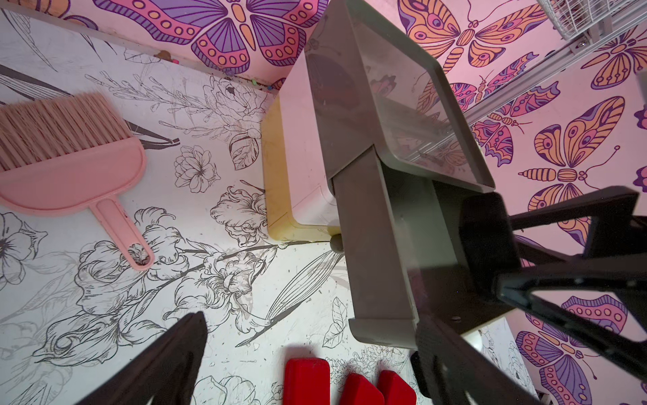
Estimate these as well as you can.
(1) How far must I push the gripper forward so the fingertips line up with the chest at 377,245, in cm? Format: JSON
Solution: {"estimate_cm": 6.8}
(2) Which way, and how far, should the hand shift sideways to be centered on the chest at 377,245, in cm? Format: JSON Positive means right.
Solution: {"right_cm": 4.6}
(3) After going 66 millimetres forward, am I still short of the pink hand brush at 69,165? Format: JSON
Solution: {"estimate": true}
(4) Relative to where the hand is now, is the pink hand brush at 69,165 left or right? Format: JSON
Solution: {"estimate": "left"}
